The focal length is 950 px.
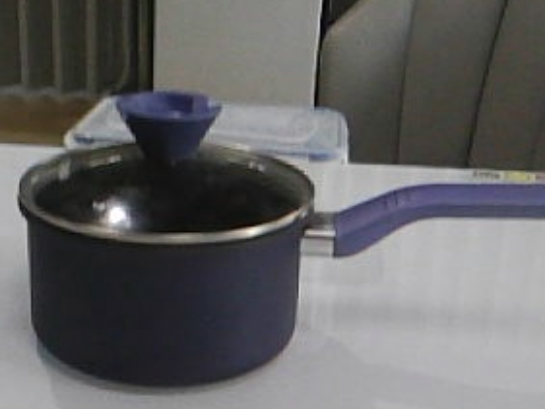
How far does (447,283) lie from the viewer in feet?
2.232

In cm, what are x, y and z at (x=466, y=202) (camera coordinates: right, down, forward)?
(10.8, -0.1, 55.0)

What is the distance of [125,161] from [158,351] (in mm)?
124

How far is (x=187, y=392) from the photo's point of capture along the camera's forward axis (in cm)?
51.6

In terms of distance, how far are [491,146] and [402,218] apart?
1.075 meters

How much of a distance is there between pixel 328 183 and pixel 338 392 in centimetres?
35.4

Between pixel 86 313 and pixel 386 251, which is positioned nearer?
pixel 86 313

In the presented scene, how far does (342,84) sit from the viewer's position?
62.56 inches

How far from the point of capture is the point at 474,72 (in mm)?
1608

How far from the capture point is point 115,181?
1.793 ft

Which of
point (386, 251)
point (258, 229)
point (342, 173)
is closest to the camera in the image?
point (258, 229)

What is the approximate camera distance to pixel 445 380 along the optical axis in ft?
1.806

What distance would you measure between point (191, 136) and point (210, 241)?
2.98 inches

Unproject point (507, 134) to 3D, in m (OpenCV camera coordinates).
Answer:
(0.368, -0.109, 1.567)

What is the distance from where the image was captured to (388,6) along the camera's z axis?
5.234 ft

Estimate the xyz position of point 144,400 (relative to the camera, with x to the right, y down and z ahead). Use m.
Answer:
(-0.068, 0.105, 0.504)

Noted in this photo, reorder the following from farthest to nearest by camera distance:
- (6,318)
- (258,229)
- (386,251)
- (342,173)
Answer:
(342,173) → (386,251) → (6,318) → (258,229)

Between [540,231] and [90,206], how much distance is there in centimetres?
41.5

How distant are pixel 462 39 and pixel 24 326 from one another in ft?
3.865

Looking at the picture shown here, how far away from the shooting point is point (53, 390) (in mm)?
507

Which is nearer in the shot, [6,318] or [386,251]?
[6,318]

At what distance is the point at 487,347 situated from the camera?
0.593 metres
